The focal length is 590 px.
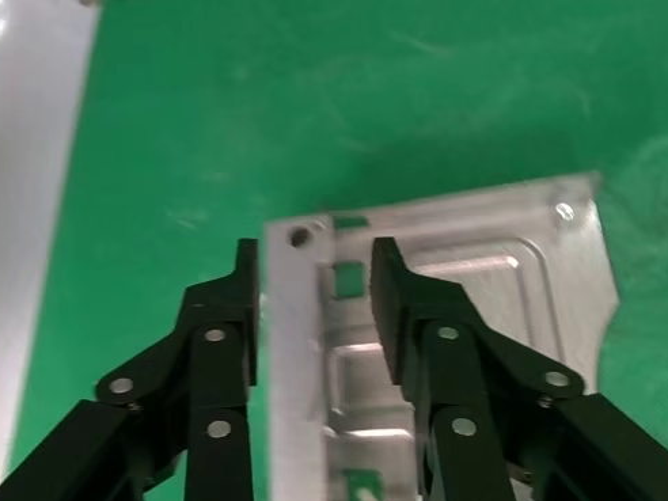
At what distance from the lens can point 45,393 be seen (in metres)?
0.219

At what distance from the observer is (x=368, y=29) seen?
0.810ft

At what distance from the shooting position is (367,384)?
0.193 m

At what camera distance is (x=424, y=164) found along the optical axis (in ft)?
0.713

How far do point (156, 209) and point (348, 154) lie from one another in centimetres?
8.2

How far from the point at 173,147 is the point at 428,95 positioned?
0.108 m

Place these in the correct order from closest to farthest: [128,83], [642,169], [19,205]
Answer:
[642,169] → [128,83] → [19,205]

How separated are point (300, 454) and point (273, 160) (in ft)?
0.365

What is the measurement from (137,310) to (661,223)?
182 mm

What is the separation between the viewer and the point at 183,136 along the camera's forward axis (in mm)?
249

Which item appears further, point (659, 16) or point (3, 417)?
point (3, 417)

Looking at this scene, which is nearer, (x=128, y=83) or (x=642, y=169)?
(x=642, y=169)

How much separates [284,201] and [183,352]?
117mm

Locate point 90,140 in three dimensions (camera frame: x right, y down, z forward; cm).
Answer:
(-11.2, -5.1, 26.1)

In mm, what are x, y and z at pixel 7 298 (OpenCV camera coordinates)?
(-214, 31, 367)

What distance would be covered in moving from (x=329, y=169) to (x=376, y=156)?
0.060 feet

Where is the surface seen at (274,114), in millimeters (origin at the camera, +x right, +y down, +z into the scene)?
(-25, -56, 242)

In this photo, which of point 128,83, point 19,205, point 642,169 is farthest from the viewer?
point 19,205

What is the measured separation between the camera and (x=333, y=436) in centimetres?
18.8

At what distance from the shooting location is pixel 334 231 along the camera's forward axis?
21.4 cm

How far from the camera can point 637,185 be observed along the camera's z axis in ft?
0.648

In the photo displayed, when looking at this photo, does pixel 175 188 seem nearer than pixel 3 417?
Yes

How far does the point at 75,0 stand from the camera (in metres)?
0.456
